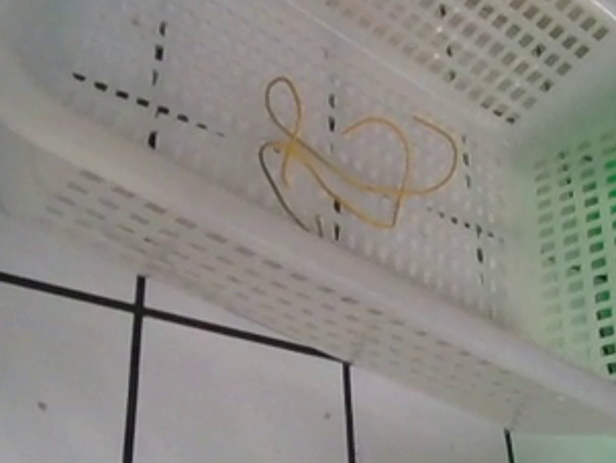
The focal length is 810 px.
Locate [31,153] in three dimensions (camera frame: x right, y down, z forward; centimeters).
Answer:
(-8.1, -2.3, 23.7)

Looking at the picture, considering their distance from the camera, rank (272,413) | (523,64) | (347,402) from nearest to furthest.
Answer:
(272,413) → (347,402) → (523,64)

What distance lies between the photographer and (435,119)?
0.48 meters

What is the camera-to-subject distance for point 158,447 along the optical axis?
28.8 centimetres

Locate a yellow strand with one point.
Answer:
(294, 147)

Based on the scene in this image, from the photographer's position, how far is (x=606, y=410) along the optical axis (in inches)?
11.11

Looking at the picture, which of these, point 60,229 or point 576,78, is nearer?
point 60,229

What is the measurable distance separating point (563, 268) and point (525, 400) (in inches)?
5.06

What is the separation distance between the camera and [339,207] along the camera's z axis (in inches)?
15.60

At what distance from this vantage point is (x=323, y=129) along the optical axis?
41.5 centimetres

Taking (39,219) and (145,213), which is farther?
(39,219)

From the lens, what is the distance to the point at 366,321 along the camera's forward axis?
0.29 meters

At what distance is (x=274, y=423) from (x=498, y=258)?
18.9cm

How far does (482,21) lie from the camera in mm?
457

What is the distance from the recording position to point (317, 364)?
348 millimetres

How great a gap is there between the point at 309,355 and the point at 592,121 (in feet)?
0.79

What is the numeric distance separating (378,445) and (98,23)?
222 mm

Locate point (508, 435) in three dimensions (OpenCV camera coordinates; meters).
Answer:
(0.100, 0.102, 0.399)
